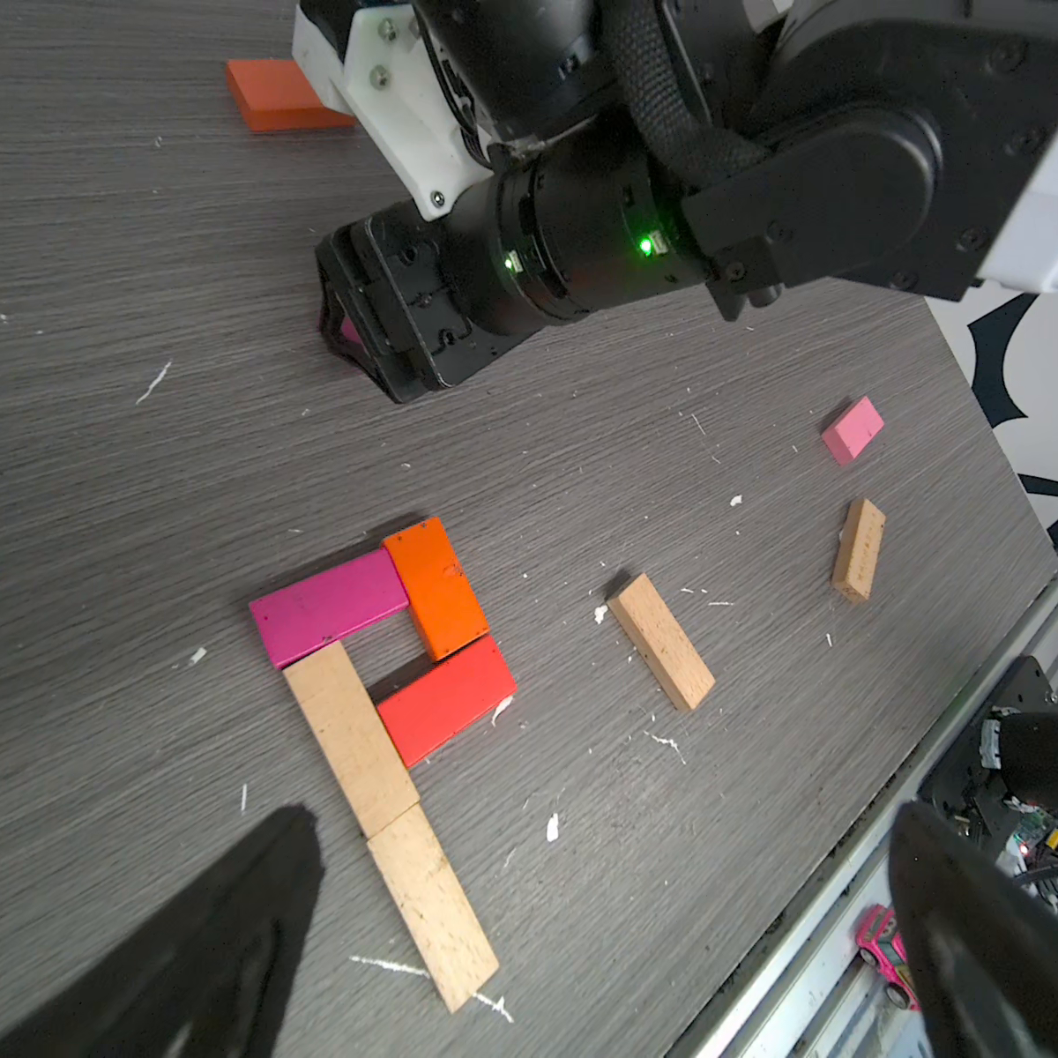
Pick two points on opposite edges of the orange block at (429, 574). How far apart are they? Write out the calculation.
Real size ≈ 6.0 cm
Edge pixels: (408, 528), (462, 647)
Apparent size = sqrt((462 - 408)^2 + (647 - 528)^2) = 131 px
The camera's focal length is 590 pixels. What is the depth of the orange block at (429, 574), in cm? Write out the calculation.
Distance from the camera = focal length * real size / apparent size = 590 * 6.0 / 131 = 27.0 cm
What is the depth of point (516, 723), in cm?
30.0
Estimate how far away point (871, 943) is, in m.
0.350
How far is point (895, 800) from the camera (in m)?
0.409
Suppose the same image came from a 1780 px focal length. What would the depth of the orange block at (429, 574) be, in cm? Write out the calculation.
Distance from the camera = focal length * real size / apparent size = 1780 * 6.0 / 131 = 81.5 cm
